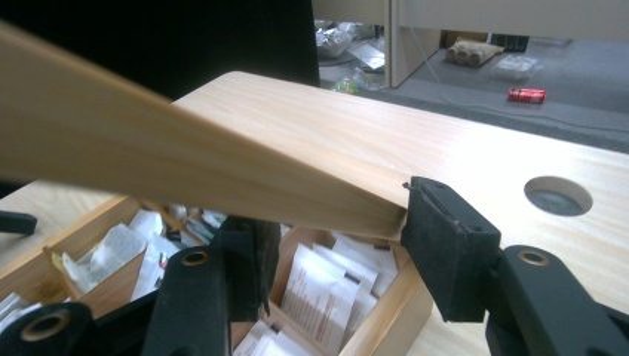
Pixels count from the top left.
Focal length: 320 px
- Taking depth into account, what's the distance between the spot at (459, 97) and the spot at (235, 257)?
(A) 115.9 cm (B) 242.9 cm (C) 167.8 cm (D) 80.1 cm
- (C) 167.8 cm
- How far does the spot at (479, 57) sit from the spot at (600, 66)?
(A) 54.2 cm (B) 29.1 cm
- (A) 54.2 cm
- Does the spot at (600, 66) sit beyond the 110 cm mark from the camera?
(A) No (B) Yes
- (B) Yes
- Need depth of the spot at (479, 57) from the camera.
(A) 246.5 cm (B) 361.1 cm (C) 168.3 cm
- (C) 168.3 cm
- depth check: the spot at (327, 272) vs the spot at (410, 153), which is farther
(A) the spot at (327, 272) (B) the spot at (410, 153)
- (B) the spot at (410, 153)
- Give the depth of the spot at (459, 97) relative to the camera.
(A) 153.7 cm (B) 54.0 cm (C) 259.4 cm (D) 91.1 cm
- (A) 153.7 cm
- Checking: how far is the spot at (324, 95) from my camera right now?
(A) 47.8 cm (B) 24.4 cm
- (A) 47.8 cm
